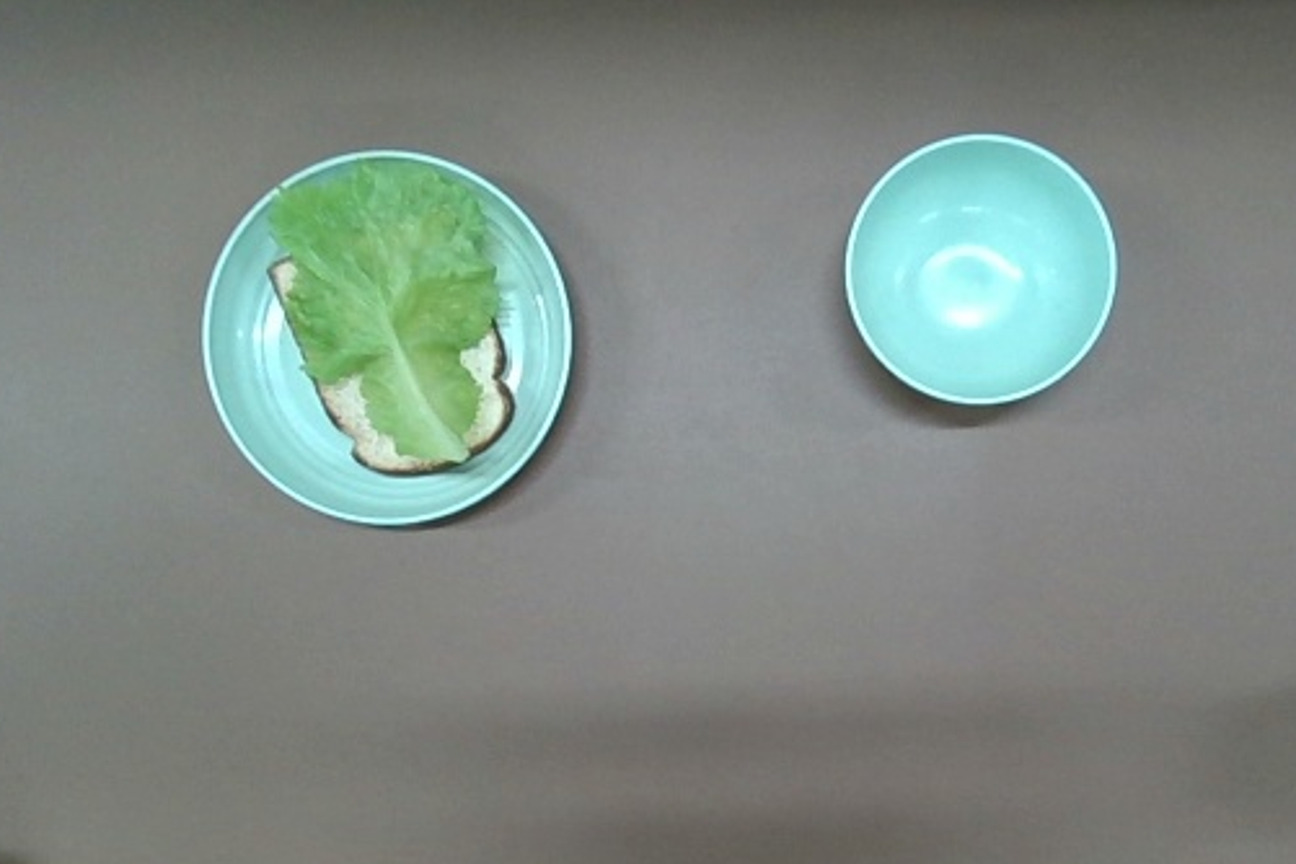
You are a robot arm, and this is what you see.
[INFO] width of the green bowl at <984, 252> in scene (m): 0.133
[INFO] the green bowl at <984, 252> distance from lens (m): 0.532
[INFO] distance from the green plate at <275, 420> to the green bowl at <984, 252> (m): 0.394
